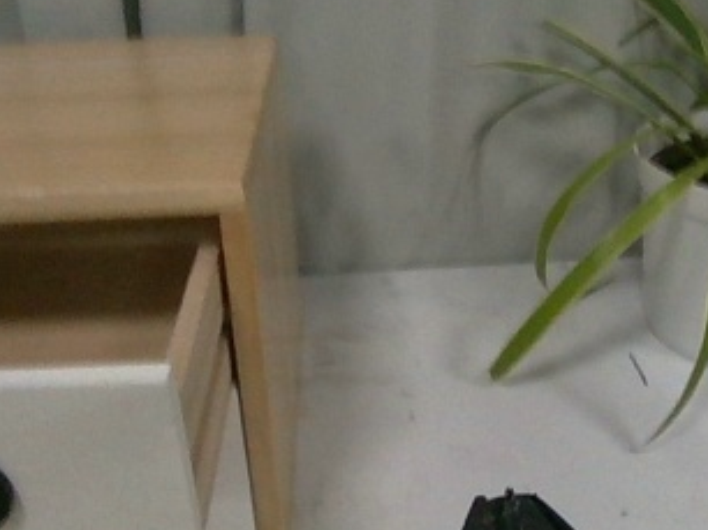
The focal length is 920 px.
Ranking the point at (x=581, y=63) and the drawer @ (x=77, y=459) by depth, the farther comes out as the point at (x=581, y=63).
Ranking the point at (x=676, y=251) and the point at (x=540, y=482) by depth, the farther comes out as the point at (x=676, y=251).
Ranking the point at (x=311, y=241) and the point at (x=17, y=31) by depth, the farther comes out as the point at (x=311, y=241).
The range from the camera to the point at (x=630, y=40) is 0.652 metres.
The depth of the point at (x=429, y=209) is 0.716 metres.
